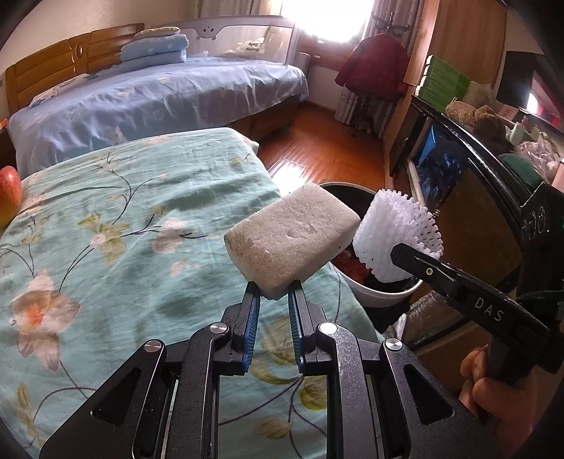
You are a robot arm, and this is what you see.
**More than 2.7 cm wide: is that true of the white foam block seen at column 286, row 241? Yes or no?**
yes

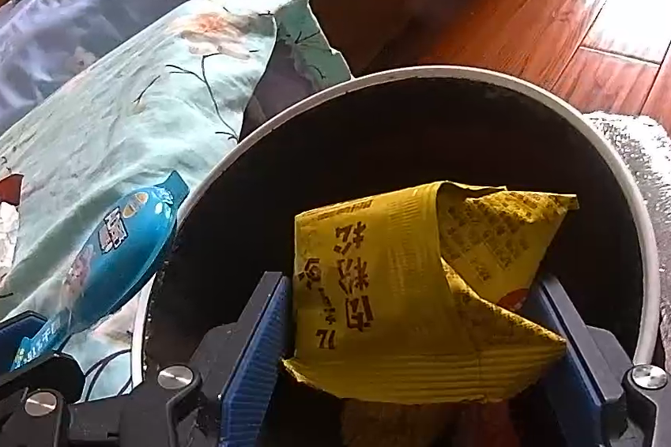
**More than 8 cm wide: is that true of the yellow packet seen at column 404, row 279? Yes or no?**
no

